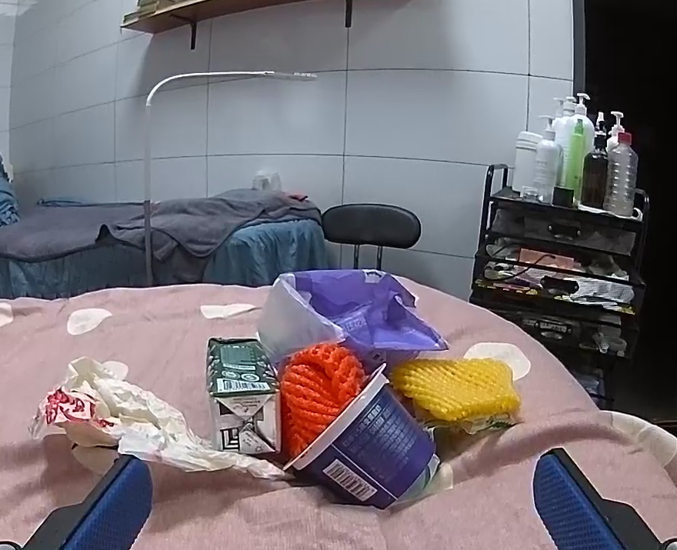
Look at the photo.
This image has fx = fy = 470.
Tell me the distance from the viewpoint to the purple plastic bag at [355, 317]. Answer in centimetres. 34.9 cm.
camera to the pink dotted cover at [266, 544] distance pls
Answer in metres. 0.216 m.
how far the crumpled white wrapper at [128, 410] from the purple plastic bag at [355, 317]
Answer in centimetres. 17.9 cm.
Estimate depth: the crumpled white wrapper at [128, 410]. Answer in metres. 0.302 m.
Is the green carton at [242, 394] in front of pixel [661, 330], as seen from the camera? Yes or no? Yes.
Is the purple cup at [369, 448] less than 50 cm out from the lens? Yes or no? Yes.
